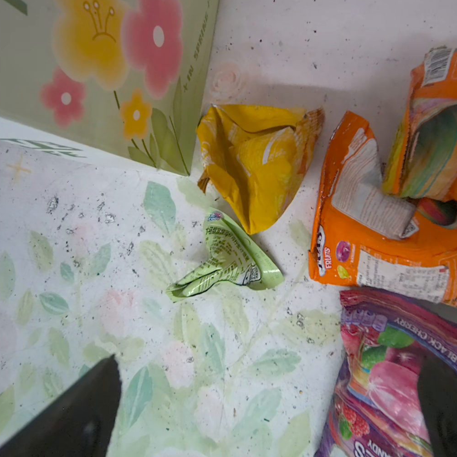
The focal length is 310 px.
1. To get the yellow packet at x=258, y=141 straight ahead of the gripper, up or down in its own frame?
up
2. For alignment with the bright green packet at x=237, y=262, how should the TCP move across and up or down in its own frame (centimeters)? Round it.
left by 2, down by 6
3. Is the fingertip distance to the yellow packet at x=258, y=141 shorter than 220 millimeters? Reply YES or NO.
YES
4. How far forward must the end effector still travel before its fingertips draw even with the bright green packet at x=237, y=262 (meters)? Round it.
0.13
